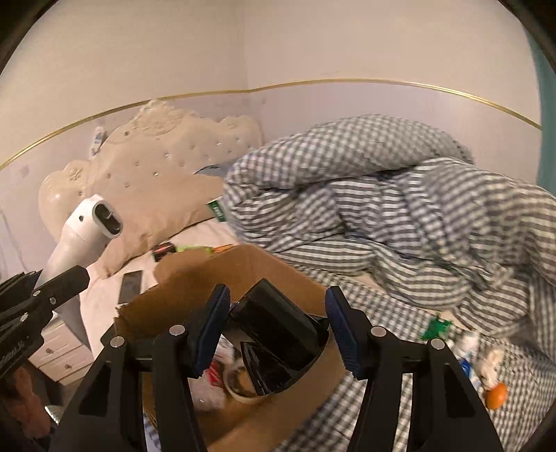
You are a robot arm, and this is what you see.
1. What's the camera's distance to the point at (248, 346) in m?
0.108 m
2. What's the depth of the point at (312, 103) in this frame in m?
1.214 m
3. Out of the point at (108, 299) and the point at (164, 166), which one is the farther away?
the point at (164, 166)
4. depth from camera for the point at (243, 81)
I need it in m.
1.381 m
5. Work out how far the point at (190, 164) is from the camera's viewpoint. I need it in m.
1.179 m
6. Camera distance of the point at (413, 87) in m?
0.777 m
7. how far away is the point at (190, 164) from the point at (108, 299)
I need it in m.
0.946 m
